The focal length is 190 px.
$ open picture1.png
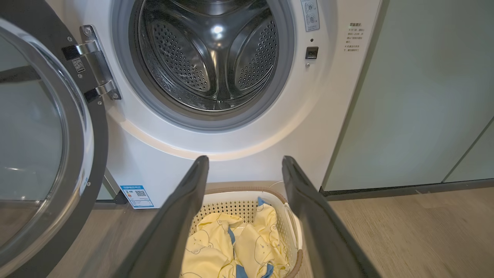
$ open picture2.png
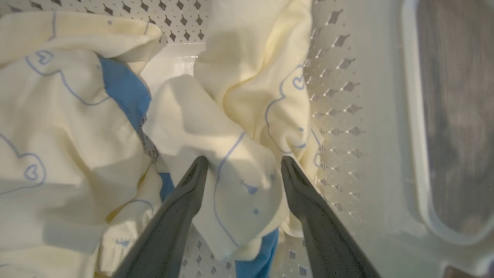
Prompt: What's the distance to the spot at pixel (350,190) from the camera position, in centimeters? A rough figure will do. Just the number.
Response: 23

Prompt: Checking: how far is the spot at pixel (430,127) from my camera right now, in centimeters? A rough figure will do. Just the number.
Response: 26

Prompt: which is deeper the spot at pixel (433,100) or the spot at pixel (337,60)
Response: spot at pixel (433,100)

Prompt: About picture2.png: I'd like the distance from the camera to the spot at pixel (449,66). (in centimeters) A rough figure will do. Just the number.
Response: 25

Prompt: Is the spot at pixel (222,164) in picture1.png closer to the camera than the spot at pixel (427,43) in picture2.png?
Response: no

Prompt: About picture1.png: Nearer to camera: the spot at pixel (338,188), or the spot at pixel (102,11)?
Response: spot at pixel (102,11)

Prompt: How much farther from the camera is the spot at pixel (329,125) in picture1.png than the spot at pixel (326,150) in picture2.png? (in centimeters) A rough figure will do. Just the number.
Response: 22

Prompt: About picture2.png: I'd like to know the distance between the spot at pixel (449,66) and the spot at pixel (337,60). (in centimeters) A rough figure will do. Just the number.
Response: 20

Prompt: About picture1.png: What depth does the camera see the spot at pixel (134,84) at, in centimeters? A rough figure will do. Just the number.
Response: 38

